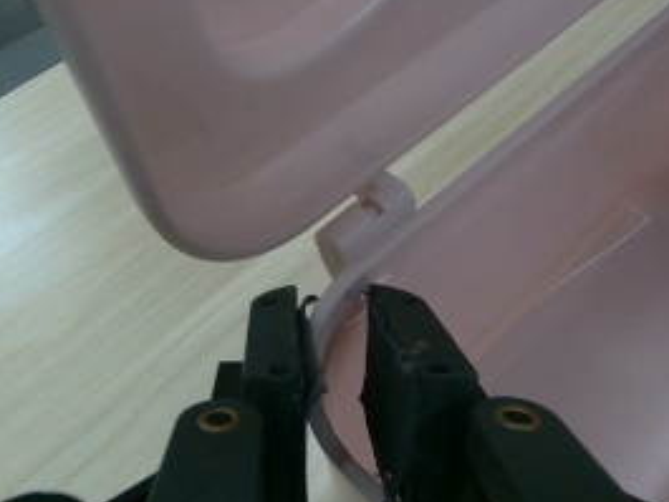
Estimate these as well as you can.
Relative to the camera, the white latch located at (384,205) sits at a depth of 9 centimetres.
